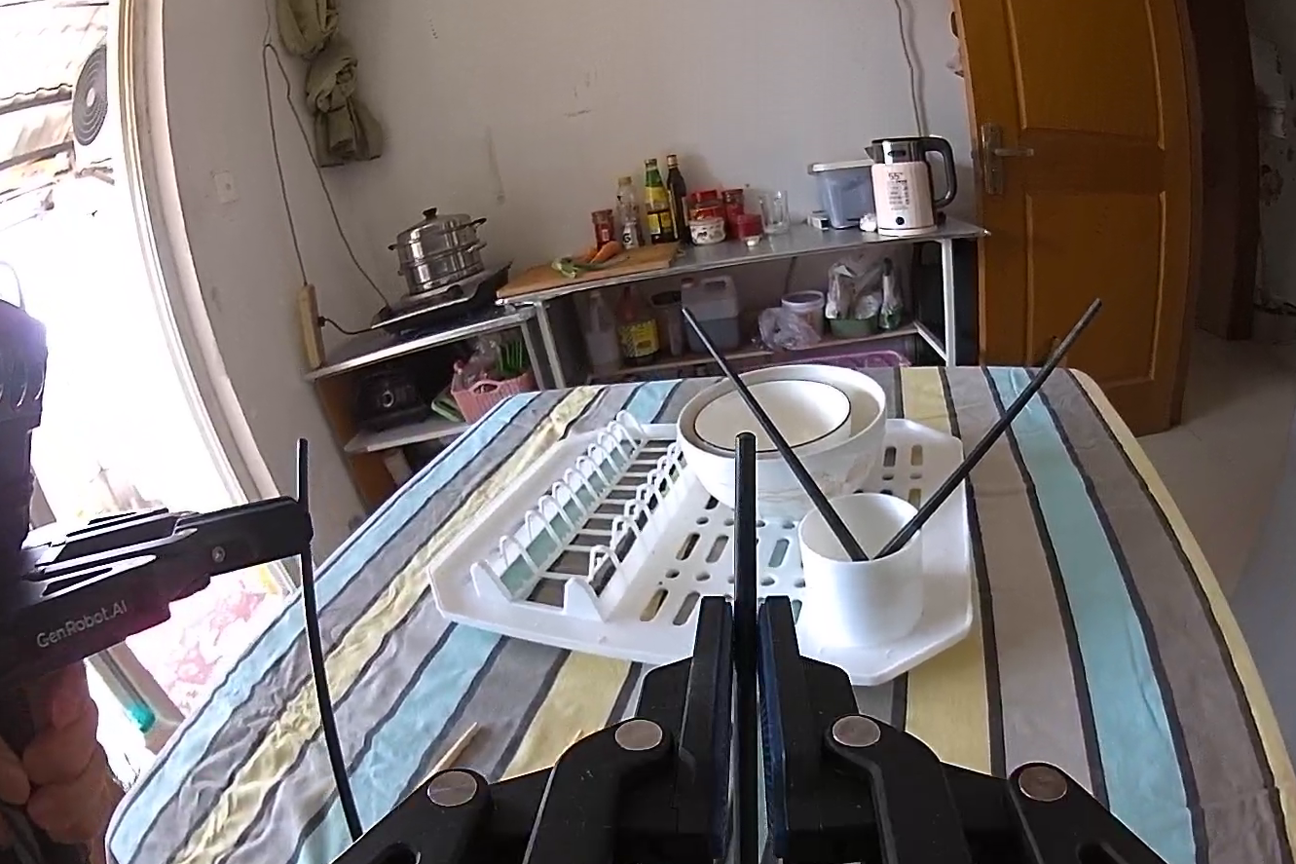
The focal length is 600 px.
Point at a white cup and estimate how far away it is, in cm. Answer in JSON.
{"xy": [858, 604], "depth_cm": 30.4}
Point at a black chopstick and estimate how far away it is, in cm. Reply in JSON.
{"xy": [944, 490], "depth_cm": 29.5}
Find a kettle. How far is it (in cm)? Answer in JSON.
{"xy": [907, 195], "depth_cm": 125.4}
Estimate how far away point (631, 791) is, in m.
0.07
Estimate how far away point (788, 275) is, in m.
1.77
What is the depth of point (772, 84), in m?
1.50
